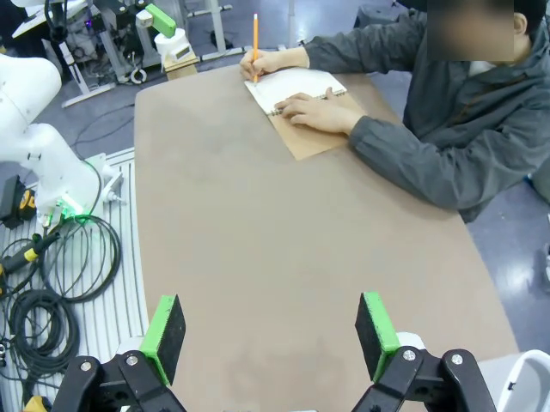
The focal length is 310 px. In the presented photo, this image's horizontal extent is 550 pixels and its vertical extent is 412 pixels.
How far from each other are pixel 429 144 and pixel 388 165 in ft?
0.310

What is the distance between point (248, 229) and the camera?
1.755ft

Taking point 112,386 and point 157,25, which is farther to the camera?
point 157,25

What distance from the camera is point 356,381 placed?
0.408 metres

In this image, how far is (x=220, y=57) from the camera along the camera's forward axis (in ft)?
7.301

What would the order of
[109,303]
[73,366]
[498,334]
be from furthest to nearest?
[109,303] > [498,334] > [73,366]

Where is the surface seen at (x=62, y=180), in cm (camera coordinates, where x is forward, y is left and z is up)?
(61.6, 50.4, 8.1)

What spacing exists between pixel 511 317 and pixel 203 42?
298.3 centimetres

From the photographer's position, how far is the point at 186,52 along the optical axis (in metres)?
1.729

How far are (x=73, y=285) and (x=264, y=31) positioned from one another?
8.536 feet

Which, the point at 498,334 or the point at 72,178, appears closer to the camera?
the point at 498,334

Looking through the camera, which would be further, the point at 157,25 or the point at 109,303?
the point at 109,303

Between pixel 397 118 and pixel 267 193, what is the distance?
362 mm

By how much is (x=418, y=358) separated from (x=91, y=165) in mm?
912

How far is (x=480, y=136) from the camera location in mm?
470

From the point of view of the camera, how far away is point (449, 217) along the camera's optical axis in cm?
53.5

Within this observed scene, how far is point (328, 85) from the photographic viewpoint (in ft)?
2.315

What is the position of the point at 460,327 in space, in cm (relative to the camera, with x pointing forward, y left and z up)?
(43.6, -31.1, -18.9)

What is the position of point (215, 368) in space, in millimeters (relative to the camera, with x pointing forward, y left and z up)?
(424, 90, -231)

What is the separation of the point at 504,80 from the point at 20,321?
1177mm

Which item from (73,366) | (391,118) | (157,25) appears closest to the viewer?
(73,366)

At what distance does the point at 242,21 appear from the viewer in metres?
2.578

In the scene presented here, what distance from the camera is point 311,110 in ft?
2.008
